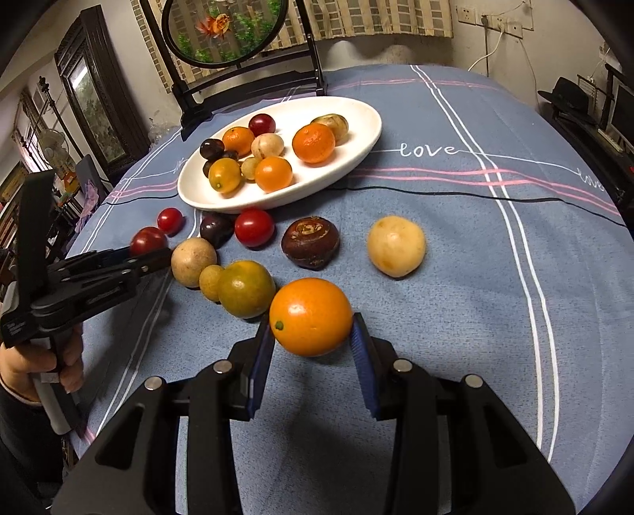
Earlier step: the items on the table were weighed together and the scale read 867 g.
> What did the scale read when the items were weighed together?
867 g
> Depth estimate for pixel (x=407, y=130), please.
Its depth is about 25.6 cm.
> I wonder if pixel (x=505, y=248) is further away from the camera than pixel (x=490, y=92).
no
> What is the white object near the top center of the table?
It is an oval plate with several small round fruit-like items on it.
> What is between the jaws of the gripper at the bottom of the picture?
A round orange fruit
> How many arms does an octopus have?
An octopus has eight arms.
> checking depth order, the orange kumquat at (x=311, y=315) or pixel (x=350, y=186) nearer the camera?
The orange kumquat at (x=311, y=315) is the nearer one.
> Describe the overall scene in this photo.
A table covered with a blue striped cloth holds a white oval plate and a scattering of round, fruit-like items in orange, red, brown and tan. Black gripper jaws reach in from the bottom, and a hand holding another black gripper device is at the left. Framed items, a patterned curtain and wall outlets are visible in the background.
